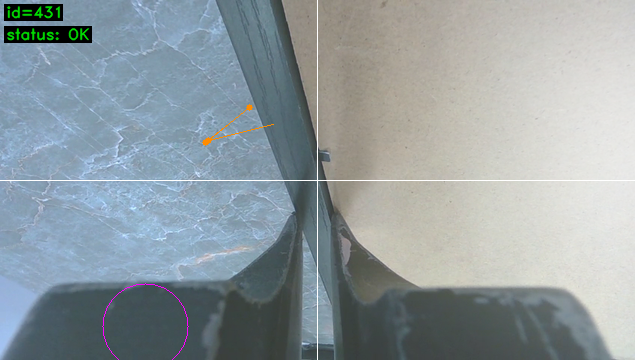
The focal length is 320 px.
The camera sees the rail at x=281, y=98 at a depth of 0.117 metres.
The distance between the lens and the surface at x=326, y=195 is 0.150 metres.
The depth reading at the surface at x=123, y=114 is 0.137 metres.
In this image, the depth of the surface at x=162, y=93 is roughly 0.126 metres.
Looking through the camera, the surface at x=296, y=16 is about 0.097 metres away.
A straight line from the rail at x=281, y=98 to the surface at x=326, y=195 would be 0.051 metres long.
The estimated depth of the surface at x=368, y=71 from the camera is 0.106 metres.
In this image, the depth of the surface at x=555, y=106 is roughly 0.104 metres.
